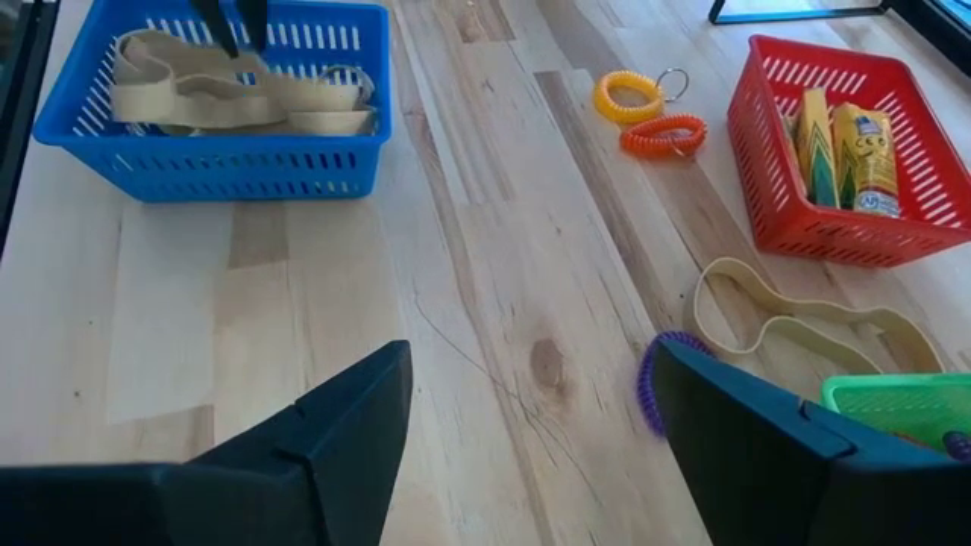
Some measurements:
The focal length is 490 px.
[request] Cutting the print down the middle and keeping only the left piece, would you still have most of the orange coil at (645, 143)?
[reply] No.
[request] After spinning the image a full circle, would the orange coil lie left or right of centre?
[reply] Right.
